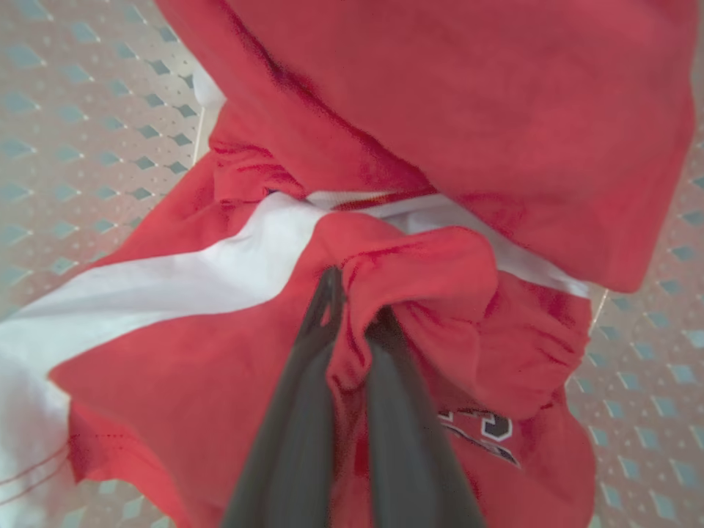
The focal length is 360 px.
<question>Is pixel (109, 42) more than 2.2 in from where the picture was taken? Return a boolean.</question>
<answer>true</answer>
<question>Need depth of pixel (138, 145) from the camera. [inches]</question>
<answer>approximately 5.9 in</answer>
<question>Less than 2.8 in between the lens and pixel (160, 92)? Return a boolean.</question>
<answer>false</answer>
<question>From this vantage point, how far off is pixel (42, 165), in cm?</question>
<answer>approximately 11.6 cm</answer>
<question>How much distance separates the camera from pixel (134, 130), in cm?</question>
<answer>approximately 14.6 cm</answer>
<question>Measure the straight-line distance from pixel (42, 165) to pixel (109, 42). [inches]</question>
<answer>approximately 2.0 in</answer>
